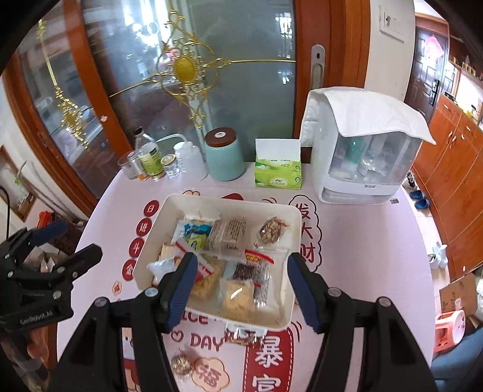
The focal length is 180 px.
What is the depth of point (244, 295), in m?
0.29
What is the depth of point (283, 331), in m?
0.30
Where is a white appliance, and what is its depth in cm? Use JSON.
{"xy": [341, 115], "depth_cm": 25.6}
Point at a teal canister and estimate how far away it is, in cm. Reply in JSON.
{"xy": [225, 162], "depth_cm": 49.2}
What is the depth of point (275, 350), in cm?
27.5
